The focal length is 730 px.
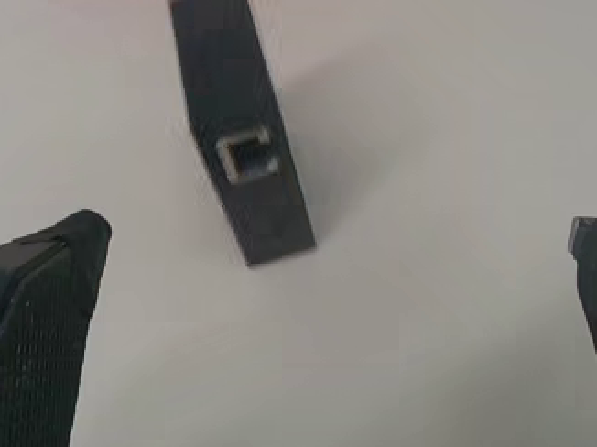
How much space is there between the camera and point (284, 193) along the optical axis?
151 mm

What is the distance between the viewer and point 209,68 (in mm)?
143

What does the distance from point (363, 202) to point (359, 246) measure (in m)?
0.013

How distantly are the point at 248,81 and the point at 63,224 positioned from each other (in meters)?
0.055

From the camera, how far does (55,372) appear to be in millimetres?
82

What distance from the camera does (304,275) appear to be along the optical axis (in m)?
0.164

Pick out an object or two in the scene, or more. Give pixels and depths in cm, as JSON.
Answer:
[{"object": "square port", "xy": [246, 152], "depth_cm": 14.1}]

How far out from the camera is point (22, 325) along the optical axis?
0.073 m

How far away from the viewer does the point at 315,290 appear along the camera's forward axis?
0.161 m

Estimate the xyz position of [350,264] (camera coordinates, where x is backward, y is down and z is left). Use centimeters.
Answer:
(-16.4, 0.9, -1.2)

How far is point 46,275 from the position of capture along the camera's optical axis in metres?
0.080

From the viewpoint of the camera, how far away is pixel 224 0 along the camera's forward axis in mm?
154

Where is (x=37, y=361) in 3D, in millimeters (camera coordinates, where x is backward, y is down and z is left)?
(-76, 15, 28)
